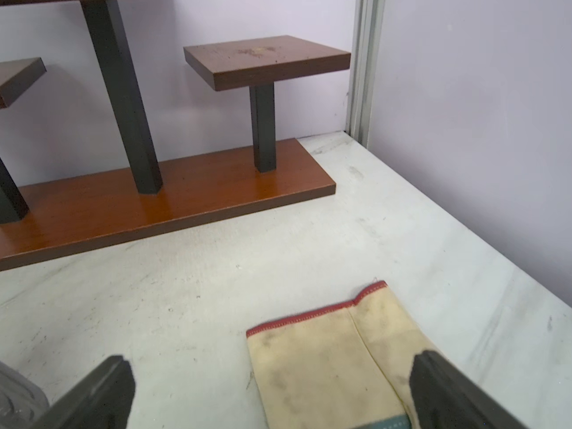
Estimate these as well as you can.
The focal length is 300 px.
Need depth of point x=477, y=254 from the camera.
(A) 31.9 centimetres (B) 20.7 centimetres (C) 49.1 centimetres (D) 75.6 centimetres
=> (A) 31.9 centimetres
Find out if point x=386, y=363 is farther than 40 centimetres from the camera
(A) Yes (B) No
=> (B) No
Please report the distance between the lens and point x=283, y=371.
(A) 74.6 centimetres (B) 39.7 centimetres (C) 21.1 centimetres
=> (C) 21.1 centimetres
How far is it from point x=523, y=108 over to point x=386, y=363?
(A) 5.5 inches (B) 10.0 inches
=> (B) 10.0 inches
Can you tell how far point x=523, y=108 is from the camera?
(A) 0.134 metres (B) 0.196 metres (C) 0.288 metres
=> (C) 0.288 metres
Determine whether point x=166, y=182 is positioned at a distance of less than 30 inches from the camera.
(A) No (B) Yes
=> (B) Yes
